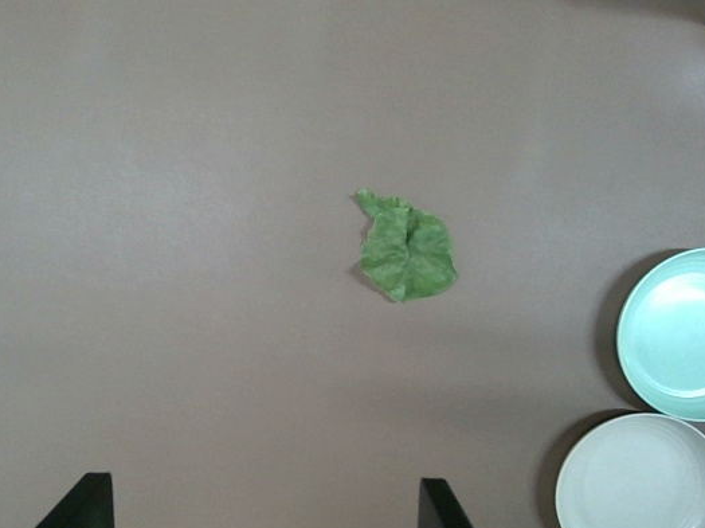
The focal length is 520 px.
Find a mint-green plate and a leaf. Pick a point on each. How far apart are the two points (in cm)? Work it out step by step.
Mint-green plate: at (673, 315), depth: about 59.7 cm
Leaf: at (407, 253), depth: about 59.1 cm
Offset across the image: about 31.8 cm
Depth offset = 59.7 - 59.1 = 0.6 cm
Distance = sqrt(offset across the image^2 + depth offset^2) = sqrt(31.8^2 + 0.6^2) = 31.8 cm
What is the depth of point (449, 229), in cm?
59.8
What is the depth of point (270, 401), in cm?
61.1
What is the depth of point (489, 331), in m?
0.605
